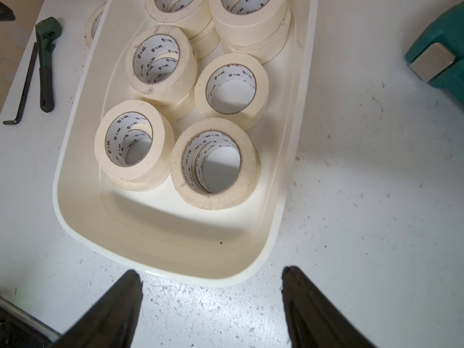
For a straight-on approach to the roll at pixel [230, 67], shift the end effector 3.2 centimeters right and 8.8 centimeters up.
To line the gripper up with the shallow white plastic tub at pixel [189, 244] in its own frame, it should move 3.2 centimeters left and 14.8 centimeters down.
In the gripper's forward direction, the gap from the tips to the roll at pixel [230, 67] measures 29.2 centimeters.
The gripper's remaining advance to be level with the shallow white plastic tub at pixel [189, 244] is 16.8 centimeters.
